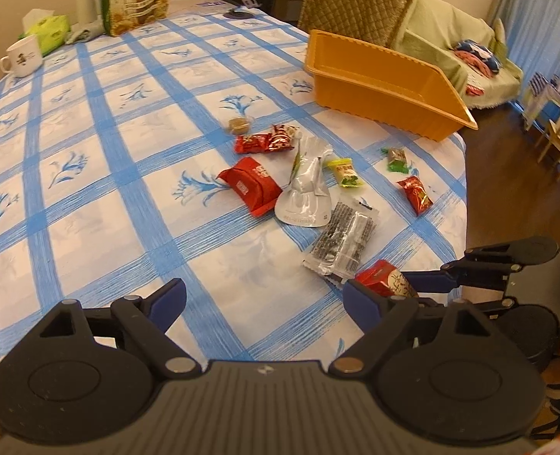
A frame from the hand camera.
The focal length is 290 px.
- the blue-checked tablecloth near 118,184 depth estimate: 26.7 cm
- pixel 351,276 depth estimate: 22.9 cm
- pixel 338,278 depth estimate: 22.8 cm
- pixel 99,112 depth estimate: 33.0 cm
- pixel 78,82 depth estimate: 37.6 cm
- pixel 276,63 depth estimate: 46.4 cm
